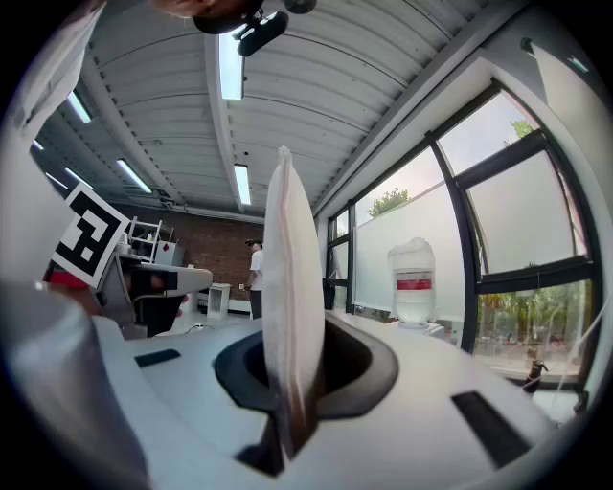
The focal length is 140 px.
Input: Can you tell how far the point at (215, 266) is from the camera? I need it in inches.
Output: Estimated at 130.0 inches.
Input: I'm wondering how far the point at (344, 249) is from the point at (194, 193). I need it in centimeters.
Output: My estimate is 387.8 centimeters.
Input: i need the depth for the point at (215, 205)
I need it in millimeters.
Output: 3538 millimeters, roughly.
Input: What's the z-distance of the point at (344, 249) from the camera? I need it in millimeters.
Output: 2768 millimeters or so.
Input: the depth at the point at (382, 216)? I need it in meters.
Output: Around 1.848 meters.
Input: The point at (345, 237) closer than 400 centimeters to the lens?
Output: yes
